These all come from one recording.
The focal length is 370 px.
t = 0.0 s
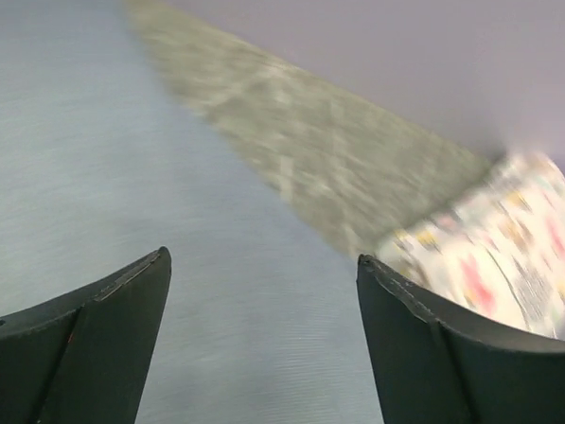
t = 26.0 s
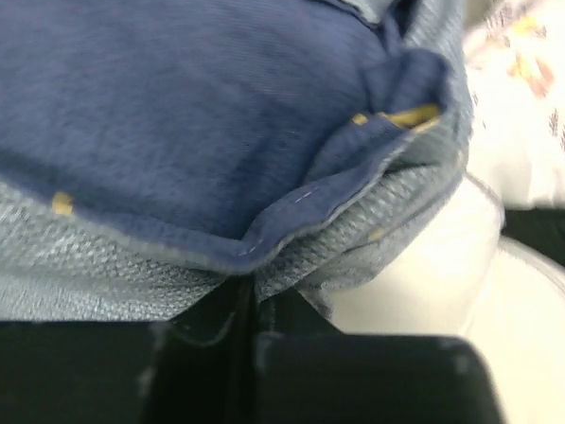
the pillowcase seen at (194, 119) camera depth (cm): 15.1
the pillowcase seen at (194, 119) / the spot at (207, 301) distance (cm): 8.5
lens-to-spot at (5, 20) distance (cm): 14.0
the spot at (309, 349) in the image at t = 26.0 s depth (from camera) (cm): 3.3
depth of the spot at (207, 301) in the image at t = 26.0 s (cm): 9.3
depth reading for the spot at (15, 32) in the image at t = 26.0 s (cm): 13.9
